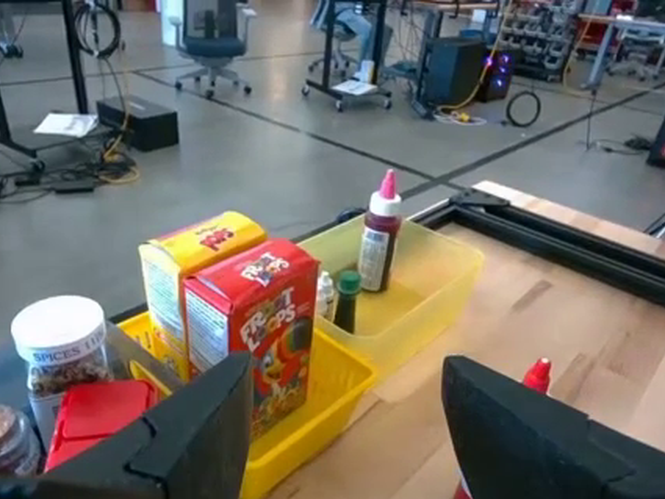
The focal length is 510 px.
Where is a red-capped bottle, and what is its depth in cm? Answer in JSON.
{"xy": [377, 252], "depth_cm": 47.6}
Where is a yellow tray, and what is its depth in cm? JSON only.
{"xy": [296, 438], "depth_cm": 28.3}
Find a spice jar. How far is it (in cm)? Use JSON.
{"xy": [57, 327], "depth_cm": 25.5}
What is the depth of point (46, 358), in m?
0.247
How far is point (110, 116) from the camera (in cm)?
316.2
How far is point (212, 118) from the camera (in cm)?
380.6
